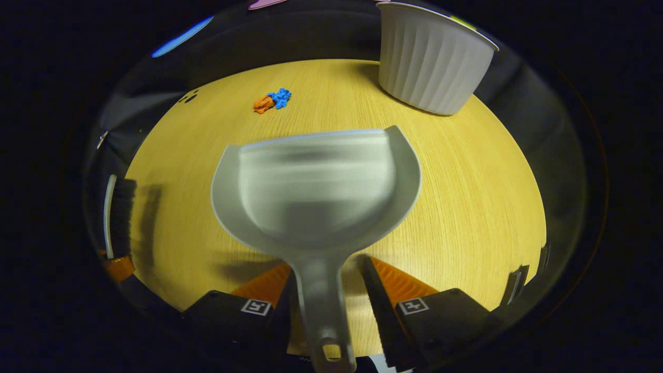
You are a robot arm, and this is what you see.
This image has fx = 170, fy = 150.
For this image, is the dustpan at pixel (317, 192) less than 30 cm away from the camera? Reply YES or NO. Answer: YES.
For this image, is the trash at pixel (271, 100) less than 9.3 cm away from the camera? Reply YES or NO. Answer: NO.
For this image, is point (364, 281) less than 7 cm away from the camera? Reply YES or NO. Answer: NO.
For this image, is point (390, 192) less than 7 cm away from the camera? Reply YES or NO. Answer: NO.
